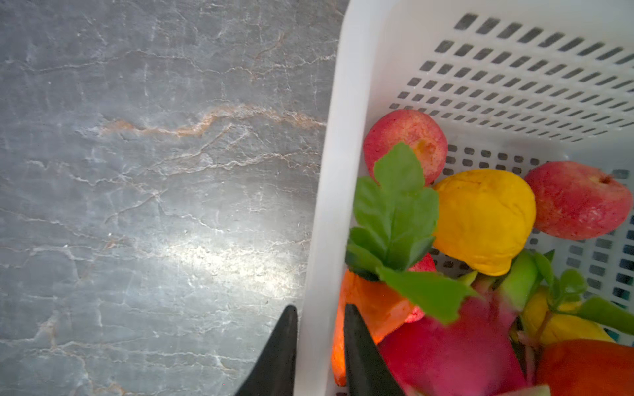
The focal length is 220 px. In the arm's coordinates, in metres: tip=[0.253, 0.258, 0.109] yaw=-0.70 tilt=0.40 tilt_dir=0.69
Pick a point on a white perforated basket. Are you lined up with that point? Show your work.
White perforated basket: pixel (326, 206)
Spot straight below the gripper: (317, 317)
Error right in the picture ≈ 0.003 m
Error up in the picture ≈ 0.047 m
Picture right, in the arm's axes = (cos(yaw), sin(yaw)) = (cos(-0.70), sin(-0.70)) = (0.765, -0.644)
Picture up, in the arm's axes = (-sin(yaw), cos(yaw)) = (0.644, 0.765)
Move = error right × picture right + error up × picture up = 0.003 × (0.765, -0.644) + 0.047 × (0.644, 0.765) = (0.033, 0.034) m
Goal = tip + move = (0.253, 0.258) + (0.033, 0.034) = (0.286, 0.292) m
Length of the move = √(0.033² + 0.034²) = 0.047 m
Lined up (within 0.02 m)? 0.047 ≥ 0.02, so no
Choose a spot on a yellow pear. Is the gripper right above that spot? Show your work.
Yellow pear: pixel (487, 219)
Spot straight below the gripper: (317, 317)
Error right in the picture ≈ 0.106 m
Error up in the picture ≈ 0.031 m
Picture right, in the arm's axes = (cos(yaw), sin(yaw)) = (cos(-0.70), sin(-0.70)) = (0.765, -0.644)
Picture up, in the arm's axes = (-sin(yaw), cos(yaw)) = (0.644, 0.765)
Move = error right × picture right + error up × picture up = 0.106 × (0.765, -0.644) + 0.031 × (0.644, 0.765) = (0.101, -0.045) m
Goal = tip + move = (0.253, 0.258) + (0.101, -0.045) = (0.354, 0.213) m
Length of the move = √(0.101² + (-0.045)²) = 0.111 m
Lined up (within 0.02 m)? 0.111 ≥ 0.02, so no
